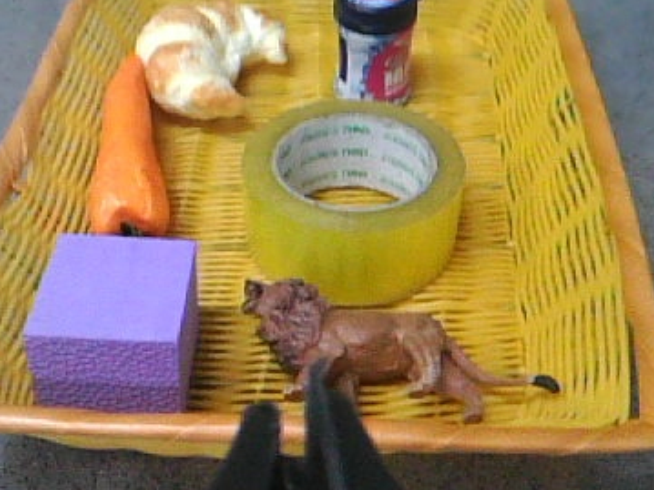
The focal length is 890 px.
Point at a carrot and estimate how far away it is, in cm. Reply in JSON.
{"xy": [126, 193], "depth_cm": 44.5}
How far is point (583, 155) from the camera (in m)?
0.43
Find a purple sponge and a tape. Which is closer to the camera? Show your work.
Purple sponge: pixel (113, 321), depth ≈ 34.7 cm
Tape: pixel (368, 254), depth ≈ 40.9 cm
Comparison: 34.7 < 40.9
Closer to the camera: purple sponge
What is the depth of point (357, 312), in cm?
39.0
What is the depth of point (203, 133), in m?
0.54
